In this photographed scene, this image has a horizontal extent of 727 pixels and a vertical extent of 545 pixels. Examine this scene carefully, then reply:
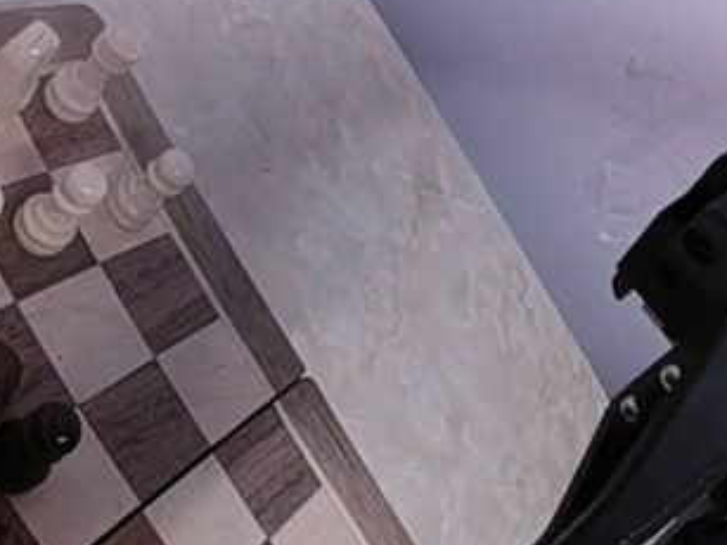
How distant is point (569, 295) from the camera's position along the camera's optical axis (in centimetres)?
59.5

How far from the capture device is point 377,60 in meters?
0.467

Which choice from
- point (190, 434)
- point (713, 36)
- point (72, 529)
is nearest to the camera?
point (72, 529)

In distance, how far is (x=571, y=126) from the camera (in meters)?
0.551

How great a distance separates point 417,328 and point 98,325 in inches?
7.61

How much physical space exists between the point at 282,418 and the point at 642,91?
380mm

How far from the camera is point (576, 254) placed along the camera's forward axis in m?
0.583

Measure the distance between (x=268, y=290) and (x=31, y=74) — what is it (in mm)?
140

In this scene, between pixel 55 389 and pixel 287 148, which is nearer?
pixel 55 389

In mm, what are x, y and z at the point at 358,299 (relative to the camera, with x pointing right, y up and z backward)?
(-2, -11, -353)

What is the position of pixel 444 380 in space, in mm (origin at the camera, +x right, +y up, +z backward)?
(36, -49, -377)

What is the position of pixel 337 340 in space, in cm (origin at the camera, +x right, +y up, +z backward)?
(-1.0, -2.6, -33.0)

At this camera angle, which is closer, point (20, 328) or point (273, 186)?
point (20, 328)

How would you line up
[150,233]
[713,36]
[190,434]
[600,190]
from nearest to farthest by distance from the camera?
[190,434], [150,233], [713,36], [600,190]

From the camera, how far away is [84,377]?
20.0 cm

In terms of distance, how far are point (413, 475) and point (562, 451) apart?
0.141 metres

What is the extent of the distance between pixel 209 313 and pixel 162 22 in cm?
14.7

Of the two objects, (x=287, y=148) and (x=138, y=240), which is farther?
(x=287, y=148)

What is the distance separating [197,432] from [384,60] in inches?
12.11

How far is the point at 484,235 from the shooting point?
0.475 m

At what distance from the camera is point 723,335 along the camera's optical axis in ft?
0.431

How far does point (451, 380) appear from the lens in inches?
15.04

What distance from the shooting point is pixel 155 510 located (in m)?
0.198
